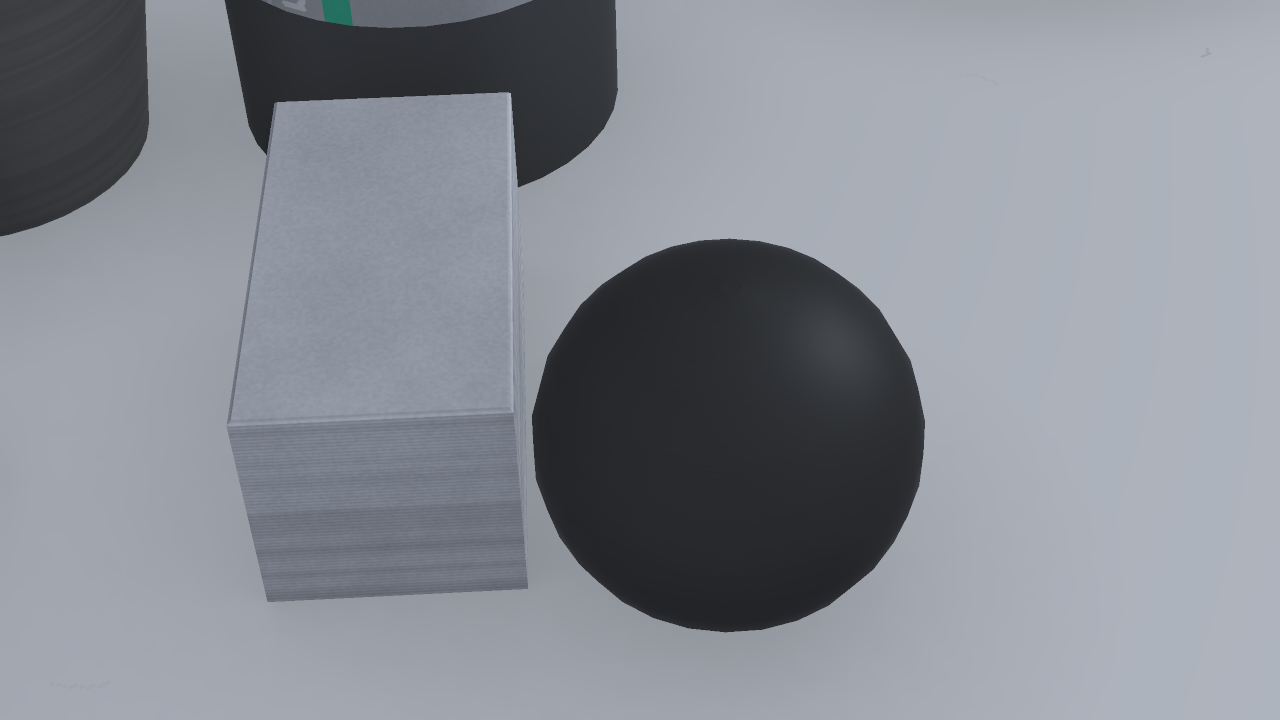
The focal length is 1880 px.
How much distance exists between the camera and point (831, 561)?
25.4 cm

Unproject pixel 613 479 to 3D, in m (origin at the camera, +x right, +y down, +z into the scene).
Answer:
(-0.004, 0.016, 0.250)

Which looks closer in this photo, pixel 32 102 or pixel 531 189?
pixel 32 102

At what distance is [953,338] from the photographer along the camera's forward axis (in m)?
0.329

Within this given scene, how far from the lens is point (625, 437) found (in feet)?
0.815

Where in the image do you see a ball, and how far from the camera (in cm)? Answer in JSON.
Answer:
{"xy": [728, 435], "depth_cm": 24.4}

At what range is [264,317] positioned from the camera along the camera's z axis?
276 mm

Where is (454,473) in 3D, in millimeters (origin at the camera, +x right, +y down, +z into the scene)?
(-27, 16, 270)

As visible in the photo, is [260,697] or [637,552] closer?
[637,552]

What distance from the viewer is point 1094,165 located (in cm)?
36.4

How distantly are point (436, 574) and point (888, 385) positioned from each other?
0.252ft

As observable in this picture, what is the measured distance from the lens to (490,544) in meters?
0.281

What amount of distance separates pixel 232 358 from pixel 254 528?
0.060 meters

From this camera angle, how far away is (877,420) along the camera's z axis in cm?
25.2

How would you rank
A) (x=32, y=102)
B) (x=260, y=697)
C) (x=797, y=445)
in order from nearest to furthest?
(x=797, y=445), (x=260, y=697), (x=32, y=102)

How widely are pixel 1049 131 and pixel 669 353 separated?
6.02 inches

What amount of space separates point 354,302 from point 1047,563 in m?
0.114

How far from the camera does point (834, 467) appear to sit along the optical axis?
9.76 inches
